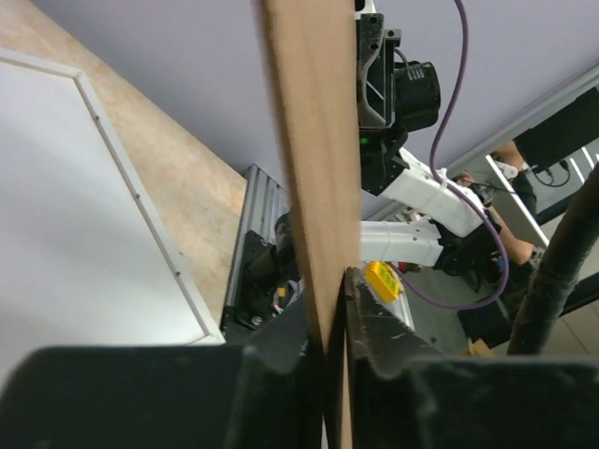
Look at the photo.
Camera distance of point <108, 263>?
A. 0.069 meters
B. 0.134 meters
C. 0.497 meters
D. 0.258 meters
C.
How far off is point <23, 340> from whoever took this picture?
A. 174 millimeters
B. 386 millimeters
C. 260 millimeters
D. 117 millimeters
B.
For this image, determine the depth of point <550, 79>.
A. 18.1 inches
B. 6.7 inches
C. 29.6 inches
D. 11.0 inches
C.
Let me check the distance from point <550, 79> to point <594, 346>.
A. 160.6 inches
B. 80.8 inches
A.
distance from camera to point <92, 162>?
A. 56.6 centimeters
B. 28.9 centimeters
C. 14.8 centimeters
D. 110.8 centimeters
A.
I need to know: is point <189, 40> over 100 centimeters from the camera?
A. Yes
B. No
B.
